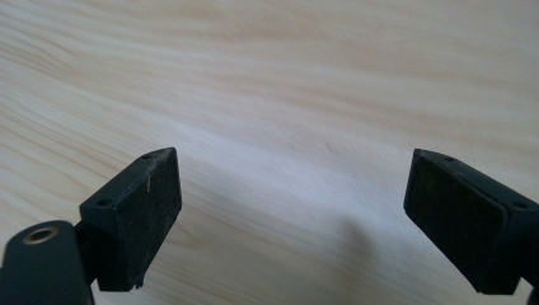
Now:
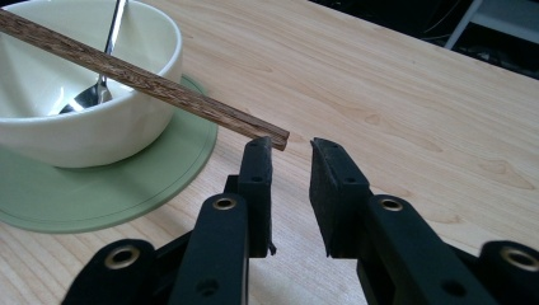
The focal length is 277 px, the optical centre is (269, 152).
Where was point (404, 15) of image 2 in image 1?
out of view
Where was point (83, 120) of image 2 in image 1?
out of view
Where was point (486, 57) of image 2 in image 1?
out of view
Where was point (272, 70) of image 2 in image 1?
out of view
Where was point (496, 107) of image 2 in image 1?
out of view
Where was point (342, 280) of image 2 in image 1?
out of view
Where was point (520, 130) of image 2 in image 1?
out of view
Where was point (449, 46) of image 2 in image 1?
out of view
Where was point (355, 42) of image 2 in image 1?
out of view
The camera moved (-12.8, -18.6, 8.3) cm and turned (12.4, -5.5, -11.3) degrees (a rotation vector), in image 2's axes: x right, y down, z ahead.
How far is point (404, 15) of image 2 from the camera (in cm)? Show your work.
In image 1: out of view, so can't triangulate
Estimated depth ≈ 135.4 cm
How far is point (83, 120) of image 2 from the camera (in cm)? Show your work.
In image 1: out of view, so can't triangulate
Estimated depth ≈ 11.9 cm
